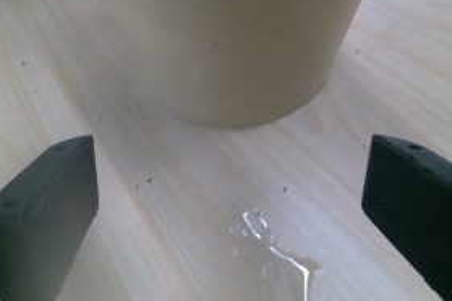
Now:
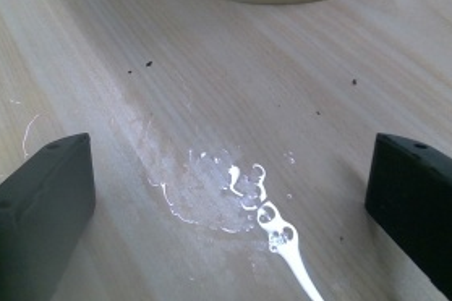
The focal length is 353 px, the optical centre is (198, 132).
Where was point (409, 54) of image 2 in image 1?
[325, 165]
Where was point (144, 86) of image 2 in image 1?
[146, 197]
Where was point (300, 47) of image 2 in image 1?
[250, 163]
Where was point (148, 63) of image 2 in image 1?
[149, 180]
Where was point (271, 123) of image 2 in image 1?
[227, 223]
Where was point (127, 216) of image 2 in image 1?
[136, 289]
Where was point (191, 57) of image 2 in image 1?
[177, 174]
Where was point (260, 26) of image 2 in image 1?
[223, 147]
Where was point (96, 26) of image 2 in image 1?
[115, 151]
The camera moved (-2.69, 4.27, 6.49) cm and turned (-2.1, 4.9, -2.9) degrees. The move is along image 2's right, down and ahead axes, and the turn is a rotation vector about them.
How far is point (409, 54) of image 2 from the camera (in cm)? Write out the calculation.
Same point in image 1: (325, 165)
Lens distortion: small
With the camera's turn undone = (325, 165) rotated by (2.1, -4.9, 2.9) degrees = (290, 157)
Shift in x = 290 - 409 = -119 px
Pixels from centre = 290 - 198 = 92 px
Depth = (focal length * move right - pixels from centre * move ahead) / shift = (353 * (-2.69) - 92 * 6.49) / (-119) = (-949.57 - 597.08) / (-119) = -1546.65 / (-119) = 13.0 cm
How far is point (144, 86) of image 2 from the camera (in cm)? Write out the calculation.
Same point in image 1: (146, 197)
Lens distortion: small
With the camera's turn undone = (146, 197) rotated by (2.1, -4.9, 2.9) degrees = (112, 181)
Shift in y = 181 - 86 = 95 px
Pixels from centre = 181 - 132 = 49 px
Depth = (focal length * move down - pixels from centre * move ahead) / shift = (353 * 4.27 - 49 * 6.49) / 95 = (1507.31 - 318.01) / 95 = 1189.3 / 95 = 12.5 cm
